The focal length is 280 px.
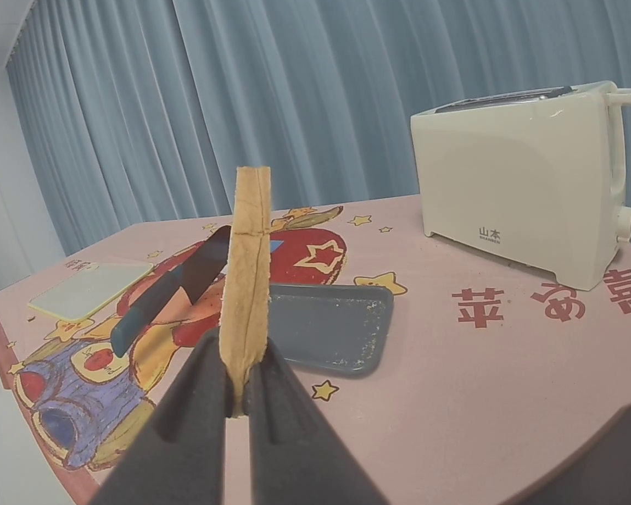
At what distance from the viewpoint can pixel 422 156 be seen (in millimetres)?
339

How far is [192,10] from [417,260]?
1323mm

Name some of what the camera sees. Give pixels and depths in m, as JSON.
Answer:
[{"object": "bread", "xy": [248, 269], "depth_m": 0.081}]

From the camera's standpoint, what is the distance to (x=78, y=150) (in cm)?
169.1

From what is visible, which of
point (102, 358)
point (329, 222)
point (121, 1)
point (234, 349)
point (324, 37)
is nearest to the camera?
point (234, 349)

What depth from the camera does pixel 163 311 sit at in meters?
0.350

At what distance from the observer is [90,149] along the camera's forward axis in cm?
161.1

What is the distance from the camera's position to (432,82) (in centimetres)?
83.0

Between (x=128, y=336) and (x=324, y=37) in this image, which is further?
(x=324, y=37)

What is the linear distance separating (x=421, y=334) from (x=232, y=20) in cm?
125.0

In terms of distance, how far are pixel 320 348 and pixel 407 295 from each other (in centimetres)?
10.5

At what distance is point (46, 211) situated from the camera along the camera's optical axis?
2.522m

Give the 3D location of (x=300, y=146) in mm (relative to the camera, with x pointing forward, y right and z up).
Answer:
(1084, -50, 413)

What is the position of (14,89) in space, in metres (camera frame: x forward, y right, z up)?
(1.775, -3.541, 1.795)

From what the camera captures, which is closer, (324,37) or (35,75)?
(324,37)

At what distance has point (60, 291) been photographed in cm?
44.7

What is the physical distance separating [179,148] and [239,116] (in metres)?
0.417

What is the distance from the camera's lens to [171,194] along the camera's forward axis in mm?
1468
